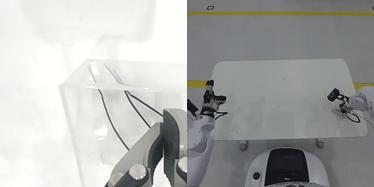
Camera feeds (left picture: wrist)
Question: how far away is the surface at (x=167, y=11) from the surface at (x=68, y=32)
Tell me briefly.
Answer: Roughly 0.059 m.

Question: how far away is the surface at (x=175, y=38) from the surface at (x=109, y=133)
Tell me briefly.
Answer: Roughly 0.085 m.

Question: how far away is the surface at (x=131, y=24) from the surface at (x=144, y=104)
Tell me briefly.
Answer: Roughly 0.053 m.

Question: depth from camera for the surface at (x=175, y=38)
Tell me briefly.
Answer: I'd say 0.109 m.

